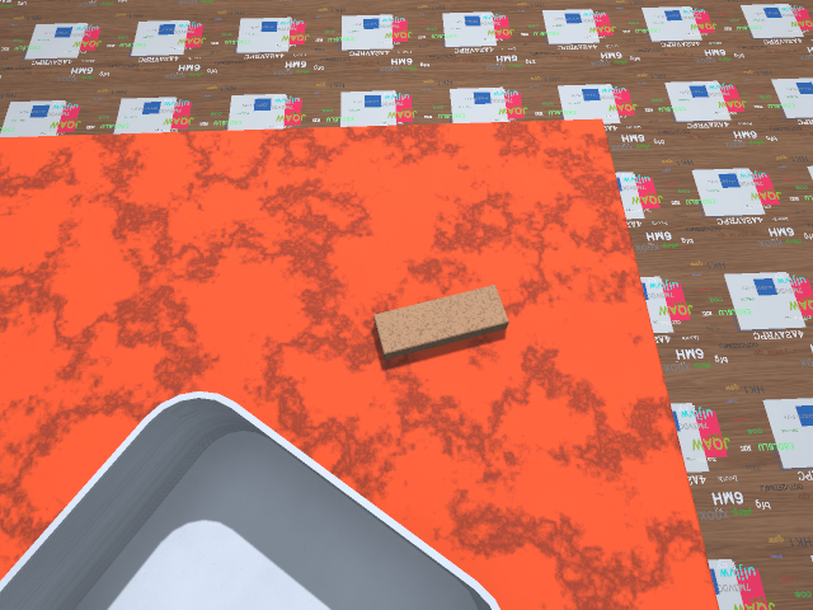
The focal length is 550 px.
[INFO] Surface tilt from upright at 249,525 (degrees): 90
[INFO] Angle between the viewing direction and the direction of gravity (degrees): 24
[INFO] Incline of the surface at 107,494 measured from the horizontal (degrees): 90
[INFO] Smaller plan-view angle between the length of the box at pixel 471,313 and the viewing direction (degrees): 75
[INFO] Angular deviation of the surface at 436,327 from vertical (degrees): 90
